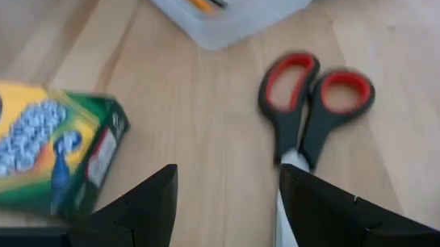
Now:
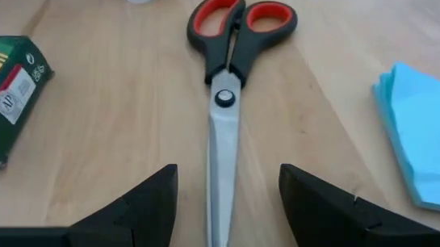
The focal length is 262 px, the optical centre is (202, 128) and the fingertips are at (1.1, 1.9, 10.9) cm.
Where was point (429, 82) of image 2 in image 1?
out of view
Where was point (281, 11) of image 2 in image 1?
[358, 85]
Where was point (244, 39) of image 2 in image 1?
[317, 117]
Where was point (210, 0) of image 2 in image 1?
[282, 60]
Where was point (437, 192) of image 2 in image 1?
out of view
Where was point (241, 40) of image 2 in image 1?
[314, 118]
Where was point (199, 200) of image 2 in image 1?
out of view
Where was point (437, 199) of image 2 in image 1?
out of view
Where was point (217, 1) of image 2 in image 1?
[290, 61]
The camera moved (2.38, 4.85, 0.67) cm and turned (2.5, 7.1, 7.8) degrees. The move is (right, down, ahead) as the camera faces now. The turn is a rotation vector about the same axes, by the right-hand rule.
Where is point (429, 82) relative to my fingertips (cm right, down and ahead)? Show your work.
Match in image 1: out of view, so can't triangulate
Depth ~ 13.8 cm
Right of the camera ~ 12.1 cm
Down from the camera ~ -2.5 cm
From the fingertips = (right, down, depth) - fingertips = (12.1, -2.5, 13.8) - (1.1, 1.9, 10.9) = (11.0, -4.4, 2.9) cm
Would closing now pinch that exact spot? no
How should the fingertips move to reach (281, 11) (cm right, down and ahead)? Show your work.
Match in image 1: (358, 85)
Lens distortion: small
Corrected for the turn = (358, 85) rotated by (-2.5, -7.1, -7.8) degrees = (310, 82)
Shift in y = 82 - 11 = 71 px
Pixels from centre = 82 - 128 = -46 px
Depth = (focal length * move down - pixels from centre * move ahead) / shift = (262 * 4.85 - (-46) * 0.67) / 71 = (1270.7 - (-30.82)) / 71 = 1301.52 / 71 = 18.3 cm
Right of the camera = (x - centre x) * depth / focal length = (281 - 202) * 18.3 / 262 = 5.5 cm
Down from the camera = (y - centre y) * depth / focal length = (11 - 128) * 18.3 / 262 = -8.2 cm
From the fingertips = (right, down, depth) - fingertips = (5.5, -8.2, 18.3) - (1.1, 1.9, 10.9) = (4.4, -10.1, 7.4) cm
Would closing now pinch that exact spot? no
